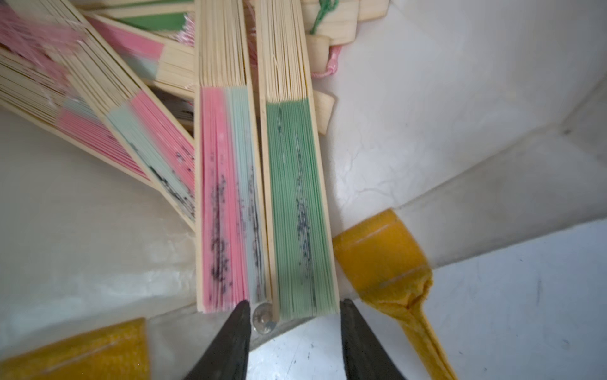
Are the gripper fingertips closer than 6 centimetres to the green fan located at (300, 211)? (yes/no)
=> Yes.
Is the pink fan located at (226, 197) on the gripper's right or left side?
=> Left.
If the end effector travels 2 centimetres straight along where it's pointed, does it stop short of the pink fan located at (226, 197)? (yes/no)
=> Yes.
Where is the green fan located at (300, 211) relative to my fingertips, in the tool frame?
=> Right by 0.1 centimetres, then up by 3.0 centimetres, then forward by 3.1 centimetres.
